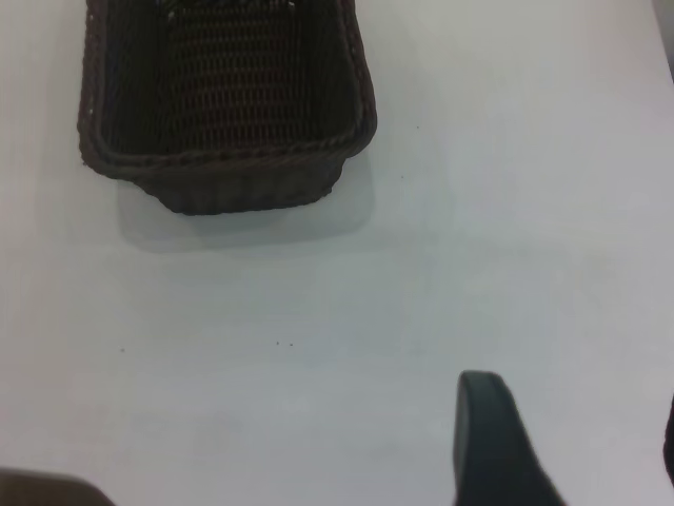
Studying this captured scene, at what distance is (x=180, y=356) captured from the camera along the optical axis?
17.75 inches

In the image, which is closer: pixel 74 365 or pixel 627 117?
pixel 74 365

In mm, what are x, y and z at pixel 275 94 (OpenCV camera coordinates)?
(-49, -143, 560)

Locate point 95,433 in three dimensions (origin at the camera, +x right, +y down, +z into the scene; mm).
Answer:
(-154, 115, 423)

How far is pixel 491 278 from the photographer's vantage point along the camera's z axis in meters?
0.492

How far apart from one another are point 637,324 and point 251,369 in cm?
28.6

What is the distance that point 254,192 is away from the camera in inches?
18.22

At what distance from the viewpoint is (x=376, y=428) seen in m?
0.431

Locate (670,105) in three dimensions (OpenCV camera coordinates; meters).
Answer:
(0.310, -0.140, 0.592)

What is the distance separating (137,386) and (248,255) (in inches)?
4.92

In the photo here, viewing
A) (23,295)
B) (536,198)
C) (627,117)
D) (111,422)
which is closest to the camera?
(111,422)

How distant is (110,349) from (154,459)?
85 mm

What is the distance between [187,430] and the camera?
0.426 meters

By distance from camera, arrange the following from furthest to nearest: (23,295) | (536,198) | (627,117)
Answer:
(627,117), (536,198), (23,295)

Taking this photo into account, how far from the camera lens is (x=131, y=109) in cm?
47.5

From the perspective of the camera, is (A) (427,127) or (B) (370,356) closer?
(B) (370,356)

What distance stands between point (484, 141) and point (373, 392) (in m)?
0.251

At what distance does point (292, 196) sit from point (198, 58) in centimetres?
18.3

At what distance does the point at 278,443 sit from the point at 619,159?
37.5 centimetres

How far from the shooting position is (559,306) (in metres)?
0.483

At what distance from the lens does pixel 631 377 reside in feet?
1.498

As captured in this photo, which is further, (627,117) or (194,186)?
(627,117)

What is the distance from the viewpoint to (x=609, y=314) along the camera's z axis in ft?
1.577
